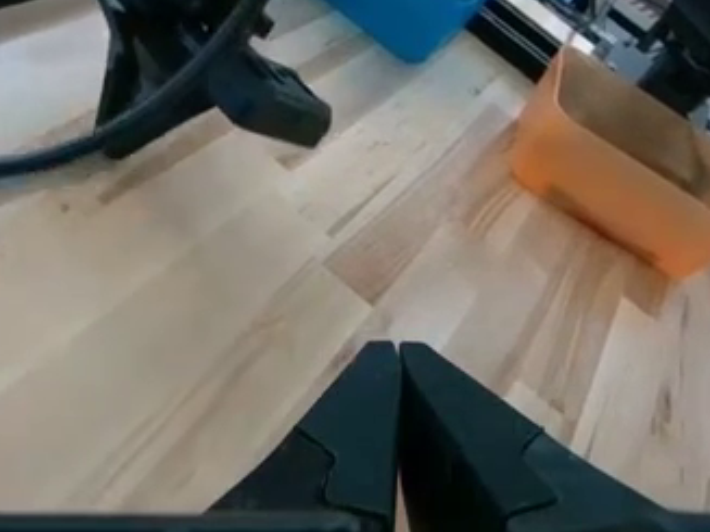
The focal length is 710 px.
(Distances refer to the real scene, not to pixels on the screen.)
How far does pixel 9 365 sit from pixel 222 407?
0.284 feet

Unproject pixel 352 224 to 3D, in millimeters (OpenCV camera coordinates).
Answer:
(-1, -24, 417)

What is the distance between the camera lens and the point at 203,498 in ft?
0.90

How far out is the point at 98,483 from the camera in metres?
0.26

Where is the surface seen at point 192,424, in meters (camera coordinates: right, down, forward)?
(-0.068, 0.066, 0.292)

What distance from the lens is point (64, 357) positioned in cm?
28.3

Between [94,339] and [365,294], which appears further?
[365,294]

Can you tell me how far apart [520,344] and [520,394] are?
3.7cm

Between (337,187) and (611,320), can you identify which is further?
(611,320)

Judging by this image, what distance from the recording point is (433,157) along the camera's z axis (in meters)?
0.50

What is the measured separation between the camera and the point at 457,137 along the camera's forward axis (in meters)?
0.53

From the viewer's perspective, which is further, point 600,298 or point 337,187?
point 600,298

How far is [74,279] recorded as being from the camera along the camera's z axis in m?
0.31

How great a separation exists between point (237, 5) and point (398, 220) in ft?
0.67

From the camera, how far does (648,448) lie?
415 mm

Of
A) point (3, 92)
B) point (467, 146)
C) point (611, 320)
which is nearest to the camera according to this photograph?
point (3, 92)

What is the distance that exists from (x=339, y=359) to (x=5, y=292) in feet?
0.51

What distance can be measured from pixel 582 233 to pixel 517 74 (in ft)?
0.66

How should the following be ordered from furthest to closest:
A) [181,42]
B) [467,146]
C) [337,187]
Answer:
[467,146]
[337,187]
[181,42]

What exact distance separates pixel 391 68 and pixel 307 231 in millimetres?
219

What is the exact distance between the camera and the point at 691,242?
0.52 m

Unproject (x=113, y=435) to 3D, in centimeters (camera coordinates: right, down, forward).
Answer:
(-9.4, 6.6, 27.3)

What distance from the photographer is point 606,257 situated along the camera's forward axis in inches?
20.72
